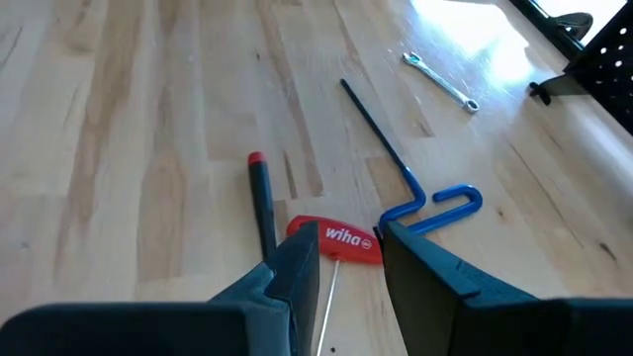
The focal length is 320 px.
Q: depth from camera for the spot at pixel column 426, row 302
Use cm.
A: 7.0 cm
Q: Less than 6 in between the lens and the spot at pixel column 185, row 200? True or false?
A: False
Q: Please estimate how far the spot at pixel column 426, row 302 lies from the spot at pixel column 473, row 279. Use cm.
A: 1.2 cm
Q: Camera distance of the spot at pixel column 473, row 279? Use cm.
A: 6.5 cm
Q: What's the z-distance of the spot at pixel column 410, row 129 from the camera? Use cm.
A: 31.9 cm
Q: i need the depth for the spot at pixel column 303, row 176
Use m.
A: 0.258 m
